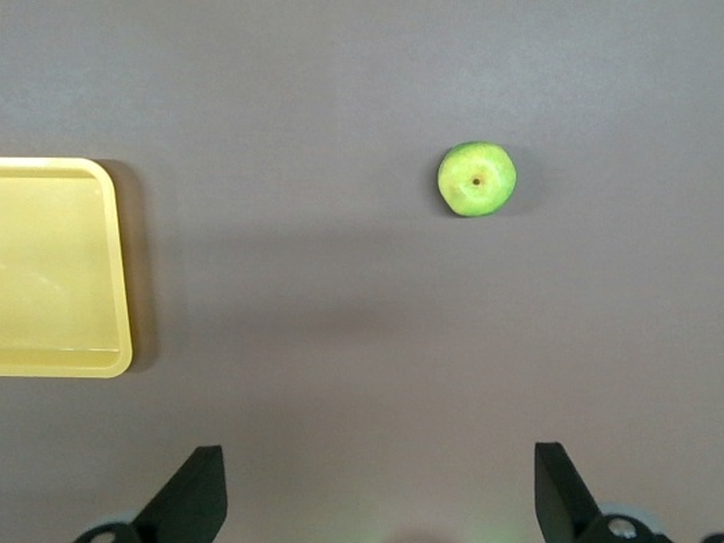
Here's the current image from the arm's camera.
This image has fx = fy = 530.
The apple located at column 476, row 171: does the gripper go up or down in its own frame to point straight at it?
up
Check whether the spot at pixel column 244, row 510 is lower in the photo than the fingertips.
yes
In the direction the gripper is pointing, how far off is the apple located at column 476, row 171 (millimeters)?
382 mm
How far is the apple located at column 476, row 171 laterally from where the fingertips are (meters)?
right 0.076 m
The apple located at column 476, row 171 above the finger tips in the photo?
yes
